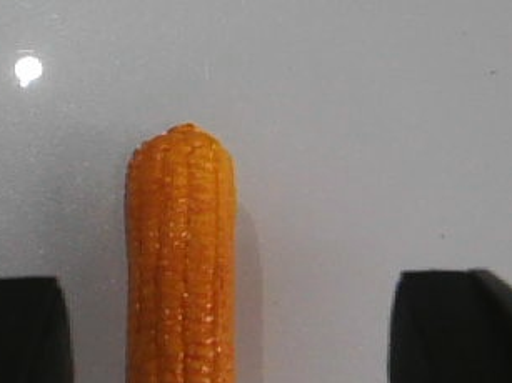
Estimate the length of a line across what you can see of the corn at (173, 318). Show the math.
Physical size ≈ 3.7 cm
Opposite edges: (129, 318), (232, 318)
Size in pixels = 232 - 129 = 103 px
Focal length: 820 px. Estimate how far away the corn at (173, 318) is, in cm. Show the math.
Depth = focal length × physical size / size in pixels = 820 × 3.7 / 103 = 29.5 cm
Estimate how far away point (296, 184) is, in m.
0.355
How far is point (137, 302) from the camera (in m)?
0.295
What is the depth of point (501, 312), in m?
0.096
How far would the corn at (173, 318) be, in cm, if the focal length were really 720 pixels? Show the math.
Depth = focal length × physical size / size in pixels = 720 × 3.7 / 103 = 25.9 cm
